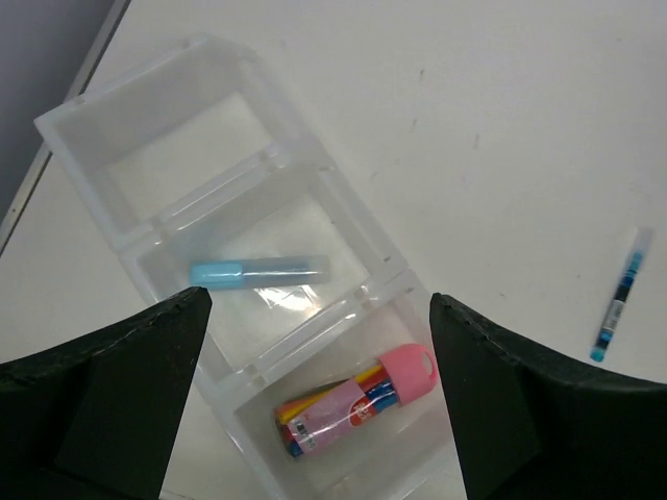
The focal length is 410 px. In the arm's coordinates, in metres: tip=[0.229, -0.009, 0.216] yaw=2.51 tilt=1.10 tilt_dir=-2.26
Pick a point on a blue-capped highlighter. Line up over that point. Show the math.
Blue-capped highlighter: at (278, 271)
Where the gripper would land: (305, 320)
Offset right in the picture ≈ -0.021 m
Offset up in the picture ≈ 0.046 m
Picture right, in the arm's axes = (cos(yaw), sin(yaw)) = (cos(2.51), sin(2.51)) = (-0.807, 0.590)
Picture up, in the arm's axes = (-sin(yaw), cos(yaw)) = (-0.590, -0.807)
Move = offset right × picture right + offset up × picture up = -0.021 × (-0.807, 0.590) + 0.046 × (-0.590, -0.807) = (-0.010, -0.050) m
New position = tip + move = (0.229, -0.009) + (-0.010, -0.050) = (0.219, -0.059) m
Length of the move = √((-0.010)² + (-0.050)²) = 0.051 m
Lined up to begin with (within 0.02 m)? 0.051 ≥ 0.02, so no
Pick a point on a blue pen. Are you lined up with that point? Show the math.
Blue pen: at (644, 234)
Where the gripper would land: (305, 320)
Offset right in the picture ≈ 0.329 m
Offset up in the picture ≈ 0.088 m
Picture right, in the arm's axes = (cos(yaw), sin(yaw)) = (cos(2.51), sin(2.51)) = (-0.807, 0.590)
Picture up, in the arm's axes = (-sin(yaw), cos(yaw)) = (-0.590, -0.807)
Move = offset right × picture right + offset up × picture up = 0.329 × (-0.807, 0.590) + 0.088 × (-0.590, -0.807) = (-0.317, 0.123) m
New position = tip + move = (0.229, -0.009) + (-0.317, 0.123) = (-0.088, 0.114) m
Length of the move = √((-0.317)² + 0.123²) = 0.340 m
Lined up (within 0.02 m)? 0.340 ≥ 0.02, so no
